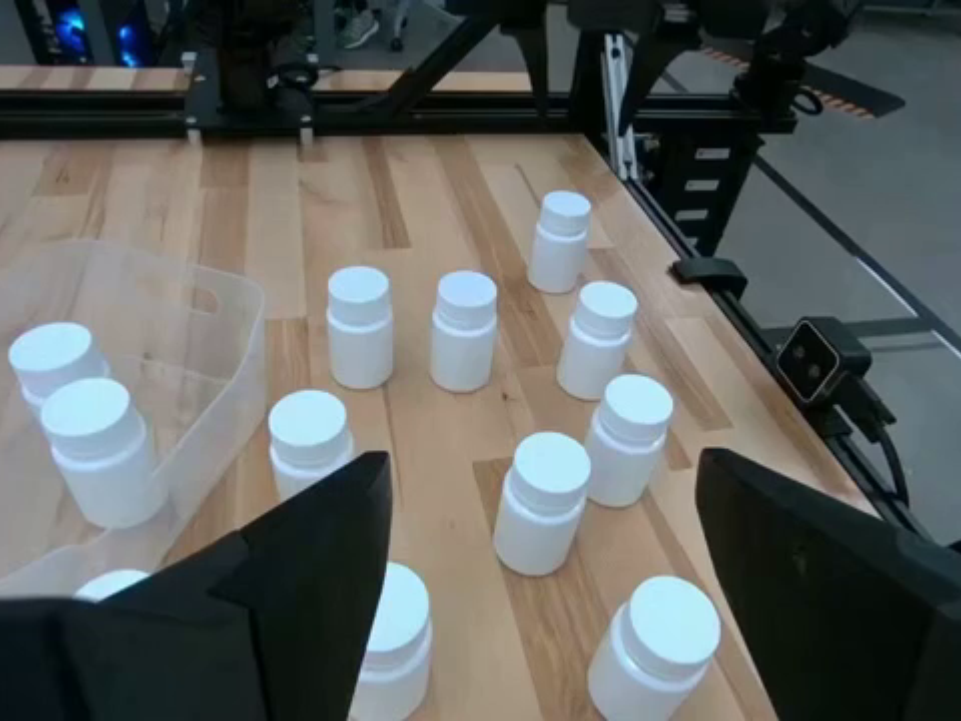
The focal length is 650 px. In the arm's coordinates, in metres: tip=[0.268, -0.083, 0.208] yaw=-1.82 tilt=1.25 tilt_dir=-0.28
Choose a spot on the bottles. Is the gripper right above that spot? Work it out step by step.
Bottles: at (543, 503)
Spot straight below the gripper: below the image
Error right in the image: about 0.028 m
Error up in the image: about 0.118 m
Image right, in the arm's axes = (cos(yaw), sin(yaw)) = (cos(-1.82), sin(-1.82)) = (-0.247, -0.969)
Image up, in the arm's axes = (-sin(yaw), cos(yaw)) = (0.969, -0.247)
Move = error right * image right + error up * image up = 0.028 * (-0.247, -0.969) + 0.118 * (0.969, -0.247) = (0.107, -0.056) m
Target = tip + move = (0.268, -0.083) + (0.107, -0.056) = (0.375, -0.139) m
Distance to move = sqrt(0.107^2 + (-0.056)^2) = 0.121 m
Lined up (within 0.02 m)? 0.121 >= 0.02, so no
